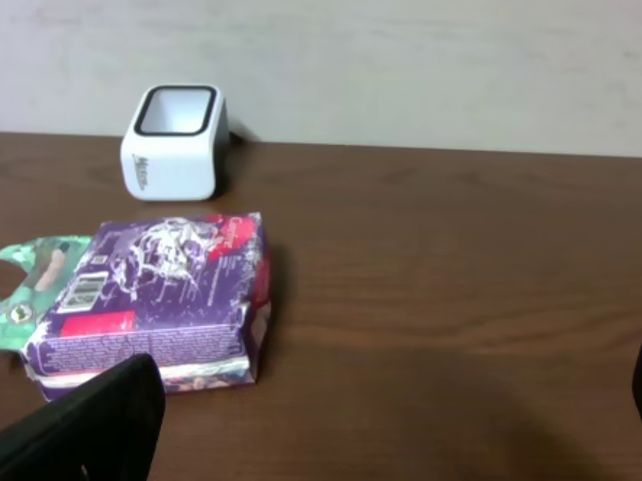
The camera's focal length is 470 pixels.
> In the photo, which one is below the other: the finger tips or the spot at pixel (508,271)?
The finger tips.
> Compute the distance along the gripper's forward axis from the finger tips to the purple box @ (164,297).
~15.3 centimeters.
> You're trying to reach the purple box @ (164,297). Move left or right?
Left.
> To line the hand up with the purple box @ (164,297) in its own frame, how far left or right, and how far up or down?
12.9 centimeters left, then 8.2 centimeters down.
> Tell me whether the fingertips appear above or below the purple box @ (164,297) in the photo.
Below.
